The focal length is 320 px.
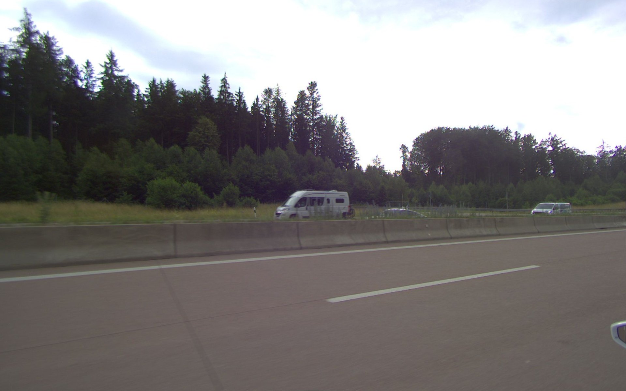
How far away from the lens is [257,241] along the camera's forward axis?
9.08 metres

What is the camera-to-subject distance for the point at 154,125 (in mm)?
74752

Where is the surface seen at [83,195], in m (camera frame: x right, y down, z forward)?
(-33.28, -0.40, 46.05)

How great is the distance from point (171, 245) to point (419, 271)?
5.88m

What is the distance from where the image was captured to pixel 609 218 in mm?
22229

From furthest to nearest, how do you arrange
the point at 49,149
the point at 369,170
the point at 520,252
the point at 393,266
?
the point at 369,170 > the point at 49,149 > the point at 520,252 > the point at 393,266

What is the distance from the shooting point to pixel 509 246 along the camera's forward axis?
34.2 feet

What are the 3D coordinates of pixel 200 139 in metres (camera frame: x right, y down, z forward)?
(-25.14, -12.24, 70.37)

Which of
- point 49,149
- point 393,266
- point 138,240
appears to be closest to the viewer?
point 393,266

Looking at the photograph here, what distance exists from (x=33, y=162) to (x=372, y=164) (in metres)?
61.9

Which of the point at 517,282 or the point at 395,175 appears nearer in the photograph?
the point at 517,282

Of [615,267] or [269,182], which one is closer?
[615,267]

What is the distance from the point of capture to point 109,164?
50010mm

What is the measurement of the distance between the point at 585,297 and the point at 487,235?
9.29 meters

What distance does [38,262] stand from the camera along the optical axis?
258 inches

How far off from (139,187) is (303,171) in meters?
30.9

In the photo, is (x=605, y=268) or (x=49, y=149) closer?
(x=605, y=268)

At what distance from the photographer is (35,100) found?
2193 inches

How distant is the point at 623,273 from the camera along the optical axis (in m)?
6.91

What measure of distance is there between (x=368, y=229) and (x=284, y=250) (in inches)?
142

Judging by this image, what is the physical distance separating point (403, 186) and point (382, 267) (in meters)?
72.6

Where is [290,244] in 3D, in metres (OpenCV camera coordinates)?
(-0.76, 1.34, 9.54)

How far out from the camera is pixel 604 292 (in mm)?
5343
